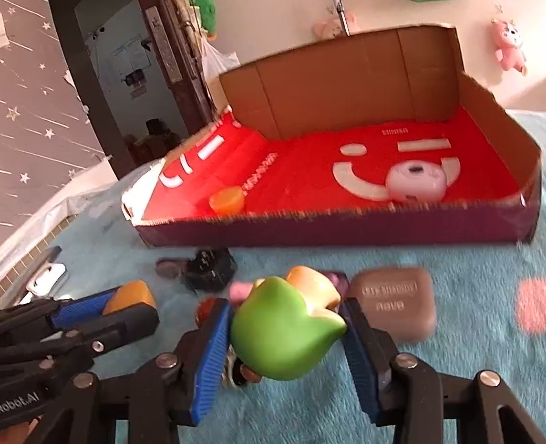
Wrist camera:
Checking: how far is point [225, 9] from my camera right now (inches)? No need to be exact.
45 inches.

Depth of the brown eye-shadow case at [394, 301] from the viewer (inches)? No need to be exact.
5 inches.

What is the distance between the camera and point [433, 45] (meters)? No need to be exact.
0.28 meters.

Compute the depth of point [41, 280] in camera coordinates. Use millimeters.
308 millimeters.

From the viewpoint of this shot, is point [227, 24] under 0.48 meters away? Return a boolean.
False

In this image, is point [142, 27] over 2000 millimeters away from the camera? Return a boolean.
True

